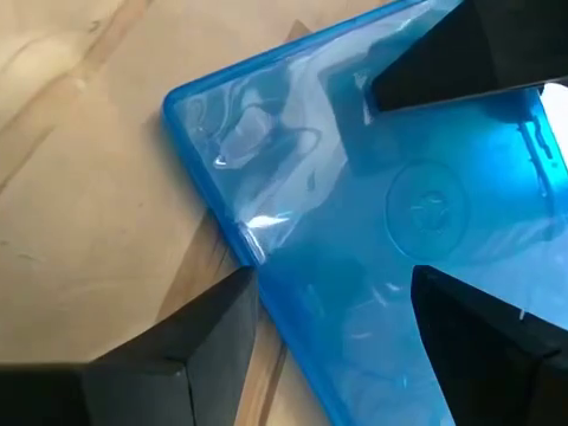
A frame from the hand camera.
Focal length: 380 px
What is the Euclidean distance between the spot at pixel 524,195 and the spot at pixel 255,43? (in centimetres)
11.7 cm.
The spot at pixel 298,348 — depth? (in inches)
4.6 in.
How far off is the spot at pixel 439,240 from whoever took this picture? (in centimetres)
12.9 cm.
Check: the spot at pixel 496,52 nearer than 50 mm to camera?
No.
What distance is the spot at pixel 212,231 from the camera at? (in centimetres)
11.7 cm.
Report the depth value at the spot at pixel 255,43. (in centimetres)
14.3 cm.
